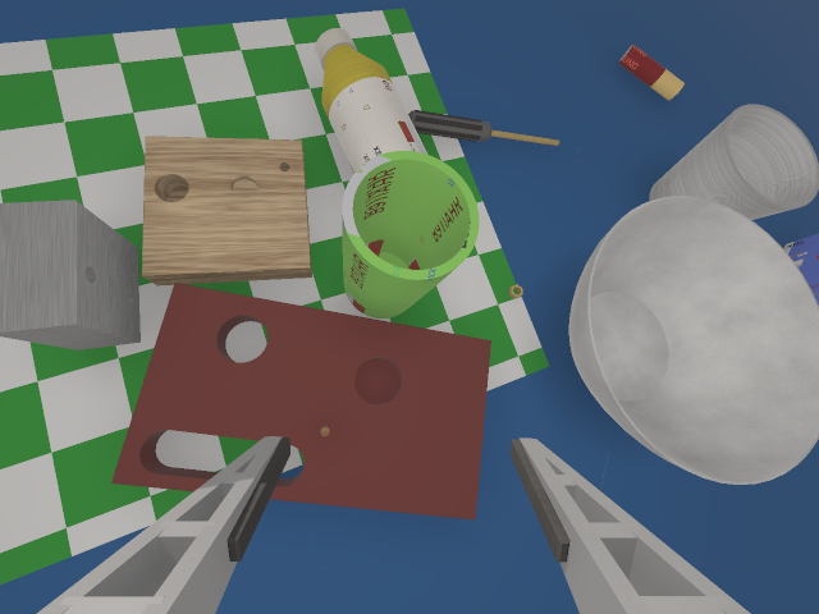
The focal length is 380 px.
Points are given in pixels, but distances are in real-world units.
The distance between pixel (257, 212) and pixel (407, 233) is 10 cm.
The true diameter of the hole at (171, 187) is 2 cm.
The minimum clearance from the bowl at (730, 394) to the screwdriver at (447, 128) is 11 cm.
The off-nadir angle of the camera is 17°.
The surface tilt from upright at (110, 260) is 0°.
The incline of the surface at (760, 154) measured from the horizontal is 81°.
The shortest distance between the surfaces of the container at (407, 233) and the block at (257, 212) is 2 cm.
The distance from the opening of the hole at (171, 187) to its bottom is 2 cm.
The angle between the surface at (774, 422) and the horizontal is 68°.
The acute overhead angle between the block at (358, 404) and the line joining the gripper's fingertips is 8°.
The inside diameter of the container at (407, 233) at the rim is 6 cm.
